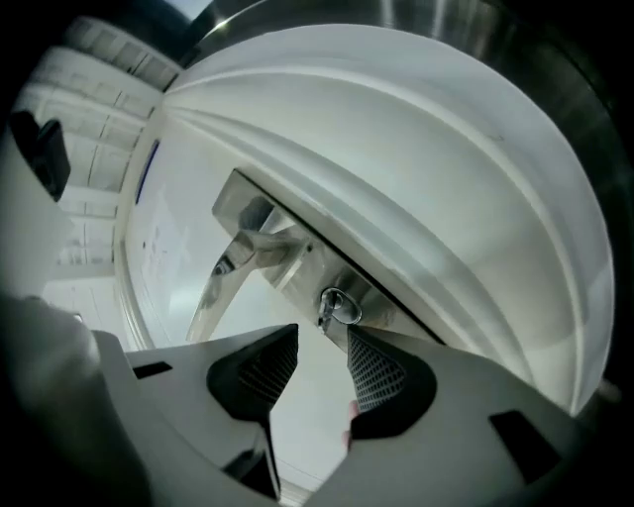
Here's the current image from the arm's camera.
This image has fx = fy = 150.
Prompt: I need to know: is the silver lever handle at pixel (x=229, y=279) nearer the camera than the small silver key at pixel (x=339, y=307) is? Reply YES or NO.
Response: YES

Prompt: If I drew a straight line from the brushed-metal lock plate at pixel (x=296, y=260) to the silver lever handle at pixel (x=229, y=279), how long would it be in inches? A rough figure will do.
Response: 2 inches

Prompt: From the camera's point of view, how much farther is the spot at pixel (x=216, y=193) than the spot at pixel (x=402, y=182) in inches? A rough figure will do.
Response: 4 inches

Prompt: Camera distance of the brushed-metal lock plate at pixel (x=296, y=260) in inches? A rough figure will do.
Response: 5 inches

